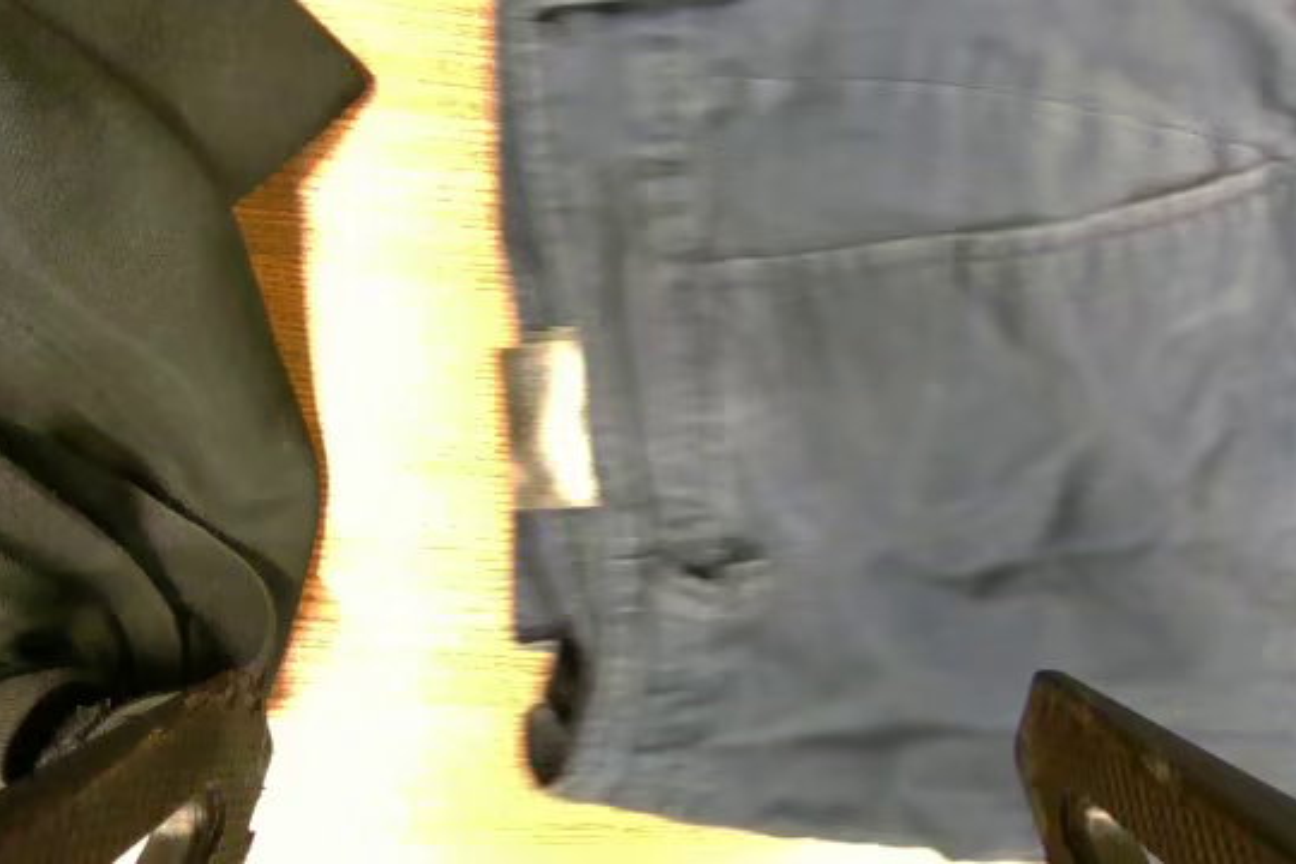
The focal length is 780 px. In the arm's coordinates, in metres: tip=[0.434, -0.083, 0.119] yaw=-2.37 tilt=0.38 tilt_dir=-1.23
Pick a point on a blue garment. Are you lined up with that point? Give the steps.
Blue garment: pixel (966, 250)
Where the gripper would land: (572, 499)
Gap right in the picture ≈ 0.117 m
Gap up in the picture ≈ 0.073 m
Picture right, in the arm's axes = (cos(yaw), sin(yaw)) = (cos(-2.37), sin(-2.37)) = (-0.717, -0.697)
Picture up, in the arm's axes = (-sin(yaw), cos(yaw)) = (0.697, -0.717)
Move = gap right × picture right + gap up × picture up = 0.117 × (-0.717, -0.697) + 0.073 × (0.697, -0.717) = (-0.033, -0.134) m
Target = tip + move = (0.434, -0.083) + (-0.033, -0.134) = (0.401, -0.217) m
Length of the move = √((-0.033)² + (-0.134)²) = 0.138 m
Lined up (within 0.02 m)? 0.138 ≥ 0.02, so no
